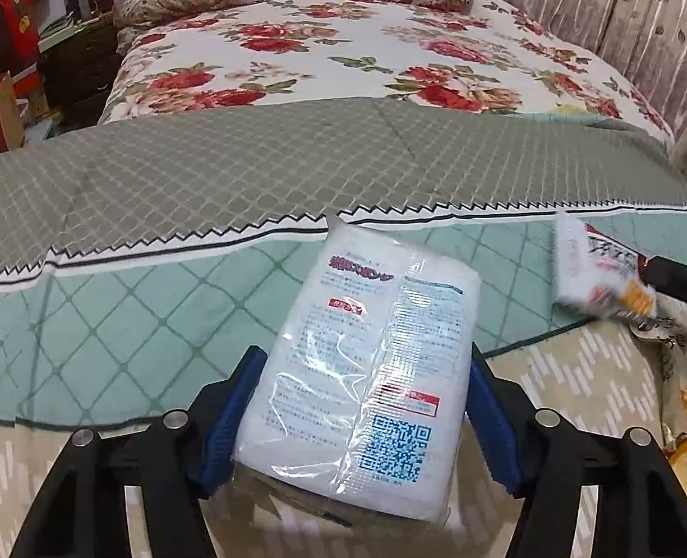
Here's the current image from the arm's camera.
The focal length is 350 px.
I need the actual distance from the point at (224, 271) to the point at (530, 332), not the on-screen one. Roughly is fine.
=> 148 mm.
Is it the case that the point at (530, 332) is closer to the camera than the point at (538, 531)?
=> Nope.
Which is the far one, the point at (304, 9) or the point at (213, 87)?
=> The point at (304, 9).
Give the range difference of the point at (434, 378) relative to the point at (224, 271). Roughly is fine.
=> -54 mm.
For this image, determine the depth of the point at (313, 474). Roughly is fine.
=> 80 mm.
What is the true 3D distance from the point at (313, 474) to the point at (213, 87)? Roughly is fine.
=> 496 mm.
